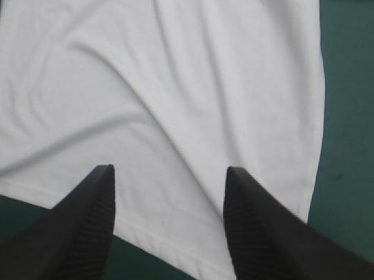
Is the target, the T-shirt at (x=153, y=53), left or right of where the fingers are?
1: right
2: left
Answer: 2: left
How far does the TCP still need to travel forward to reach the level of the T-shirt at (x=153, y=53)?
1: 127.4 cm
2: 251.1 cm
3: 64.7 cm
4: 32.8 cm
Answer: 4: 32.8 cm
